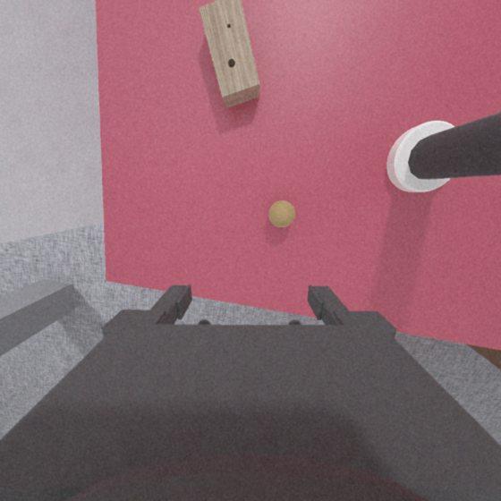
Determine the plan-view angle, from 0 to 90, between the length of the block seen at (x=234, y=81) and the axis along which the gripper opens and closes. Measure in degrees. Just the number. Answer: 74
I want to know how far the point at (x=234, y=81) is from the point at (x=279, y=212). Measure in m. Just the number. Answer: 0.17
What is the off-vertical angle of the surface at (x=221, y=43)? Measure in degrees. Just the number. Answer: 90
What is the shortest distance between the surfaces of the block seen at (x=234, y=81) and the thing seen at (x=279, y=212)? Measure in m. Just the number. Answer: 0.14
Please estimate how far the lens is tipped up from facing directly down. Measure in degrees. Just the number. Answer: 16
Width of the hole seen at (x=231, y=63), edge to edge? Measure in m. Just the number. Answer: 0.01
